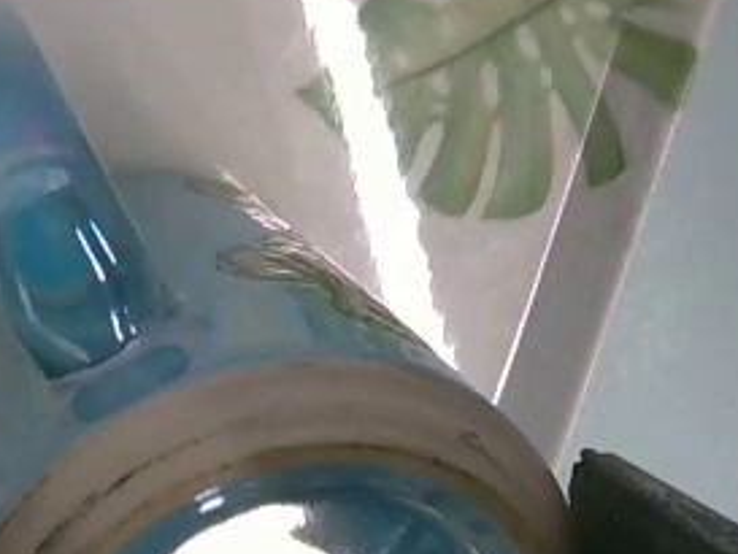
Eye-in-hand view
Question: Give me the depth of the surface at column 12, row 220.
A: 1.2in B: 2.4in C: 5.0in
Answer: C

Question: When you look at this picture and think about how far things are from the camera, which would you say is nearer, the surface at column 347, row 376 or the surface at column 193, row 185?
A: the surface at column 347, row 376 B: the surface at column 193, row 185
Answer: A

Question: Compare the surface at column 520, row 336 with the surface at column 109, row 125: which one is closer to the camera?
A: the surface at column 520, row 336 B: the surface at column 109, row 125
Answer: B

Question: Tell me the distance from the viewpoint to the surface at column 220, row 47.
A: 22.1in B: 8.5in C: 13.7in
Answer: B

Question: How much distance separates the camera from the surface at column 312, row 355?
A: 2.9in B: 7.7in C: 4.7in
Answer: C

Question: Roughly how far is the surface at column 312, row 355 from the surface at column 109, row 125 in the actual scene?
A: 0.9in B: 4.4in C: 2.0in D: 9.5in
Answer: B

